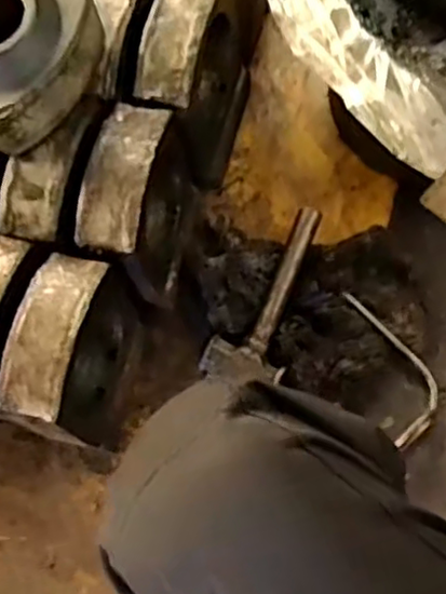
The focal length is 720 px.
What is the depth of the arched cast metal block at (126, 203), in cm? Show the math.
Opposite edges: (171, 110), (131, 280)
True size ≈ 18.7 cm
Apparent size = √((171 - 131)² + (280 - 110)²) = 175 px
Distance = focal length × true size / apparent size = 720 × 18.7 / 175 = 76.9 cm
